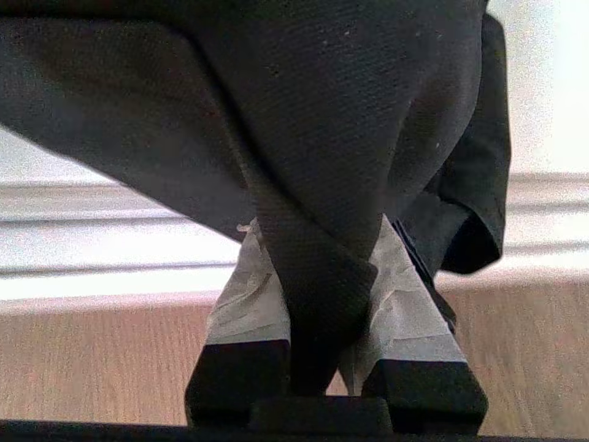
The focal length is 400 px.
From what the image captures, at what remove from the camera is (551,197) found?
0.39m

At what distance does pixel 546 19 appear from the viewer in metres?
0.40

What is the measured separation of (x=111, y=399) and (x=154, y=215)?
0.19 metres

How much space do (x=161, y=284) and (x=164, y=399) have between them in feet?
0.43

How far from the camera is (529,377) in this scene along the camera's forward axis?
45.1 centimetres

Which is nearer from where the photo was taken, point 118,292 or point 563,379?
point 118,292

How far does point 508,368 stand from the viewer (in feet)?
1.47

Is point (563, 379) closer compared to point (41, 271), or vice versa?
point (41, 271)

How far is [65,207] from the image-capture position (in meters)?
0.31

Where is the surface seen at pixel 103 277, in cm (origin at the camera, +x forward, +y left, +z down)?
(30.8, 15.1, 4.4)

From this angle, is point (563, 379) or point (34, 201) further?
point (563, 379)

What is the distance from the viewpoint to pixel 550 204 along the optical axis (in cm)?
39.0

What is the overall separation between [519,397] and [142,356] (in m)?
0.41

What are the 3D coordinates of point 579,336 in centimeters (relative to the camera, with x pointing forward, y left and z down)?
(46.9, -32.9, 13.3)

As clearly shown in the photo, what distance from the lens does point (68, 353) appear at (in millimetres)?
358

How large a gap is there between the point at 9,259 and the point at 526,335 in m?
0.52

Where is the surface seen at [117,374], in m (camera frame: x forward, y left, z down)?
(0.364, 0.166, 0.144)

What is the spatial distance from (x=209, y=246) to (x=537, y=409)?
411mm

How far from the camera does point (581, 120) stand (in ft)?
1.32

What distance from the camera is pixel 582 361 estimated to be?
1.533 feet

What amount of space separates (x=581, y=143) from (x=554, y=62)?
8.3 centimetres
